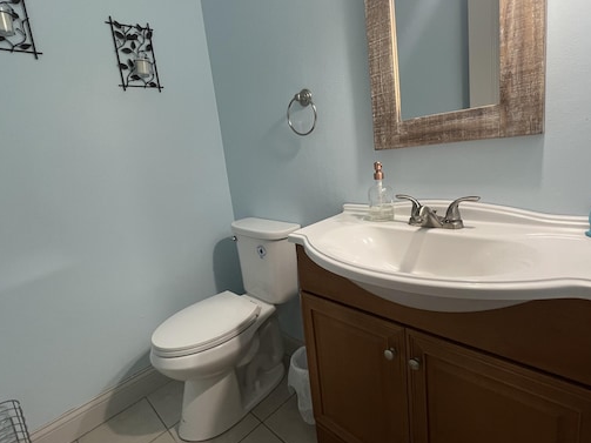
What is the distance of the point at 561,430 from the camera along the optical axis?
0.62 meters

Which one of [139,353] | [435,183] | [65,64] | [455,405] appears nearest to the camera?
[455,405]

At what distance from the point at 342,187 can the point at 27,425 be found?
1.60 m

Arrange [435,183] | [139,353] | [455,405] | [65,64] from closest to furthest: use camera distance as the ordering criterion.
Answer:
[455,405] < [435,183] < [65,64] < [139,353]

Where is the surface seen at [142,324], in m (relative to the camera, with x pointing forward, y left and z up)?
(1.60, 0.77, -0.51)

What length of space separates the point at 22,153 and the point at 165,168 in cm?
56

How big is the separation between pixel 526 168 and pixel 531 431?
613 mm

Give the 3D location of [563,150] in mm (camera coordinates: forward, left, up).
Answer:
(803, -667, 179)

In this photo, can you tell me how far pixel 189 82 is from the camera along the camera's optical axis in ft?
5.34

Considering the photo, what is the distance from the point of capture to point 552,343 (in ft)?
1.95

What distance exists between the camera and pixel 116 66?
4.52 ft

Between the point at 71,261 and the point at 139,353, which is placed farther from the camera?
the point at 139,353

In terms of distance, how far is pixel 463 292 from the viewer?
586 mm

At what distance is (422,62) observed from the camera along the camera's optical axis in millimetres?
984

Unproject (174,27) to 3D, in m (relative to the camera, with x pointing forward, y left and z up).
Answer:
(1.54, 0.61, 0.98)

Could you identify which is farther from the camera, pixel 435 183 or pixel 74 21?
pixel 74 21

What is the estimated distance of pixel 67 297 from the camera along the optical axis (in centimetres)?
135

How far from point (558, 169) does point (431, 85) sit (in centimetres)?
41

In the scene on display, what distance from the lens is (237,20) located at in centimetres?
147

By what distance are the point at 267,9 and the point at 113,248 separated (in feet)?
4.18

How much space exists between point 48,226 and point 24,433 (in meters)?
0.81

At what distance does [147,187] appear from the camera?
1533mm

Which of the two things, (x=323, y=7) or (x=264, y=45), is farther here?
(x=264, y=45)
